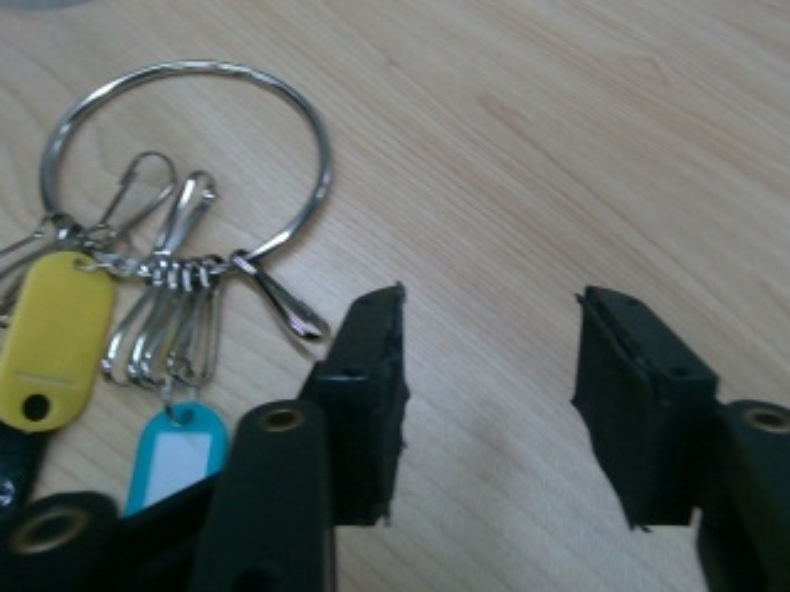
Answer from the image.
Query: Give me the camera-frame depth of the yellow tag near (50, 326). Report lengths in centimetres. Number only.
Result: 13.9
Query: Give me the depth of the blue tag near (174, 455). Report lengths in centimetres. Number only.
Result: 13.6
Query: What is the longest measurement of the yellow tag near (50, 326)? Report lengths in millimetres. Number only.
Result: 48
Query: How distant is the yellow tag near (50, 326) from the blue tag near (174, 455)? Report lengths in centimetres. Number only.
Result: 4.7
